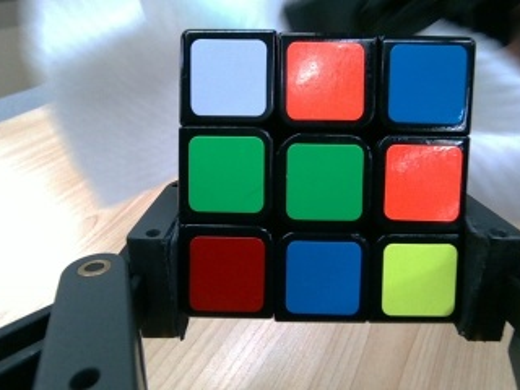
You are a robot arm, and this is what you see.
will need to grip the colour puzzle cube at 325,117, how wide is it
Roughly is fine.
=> 6 centimeters
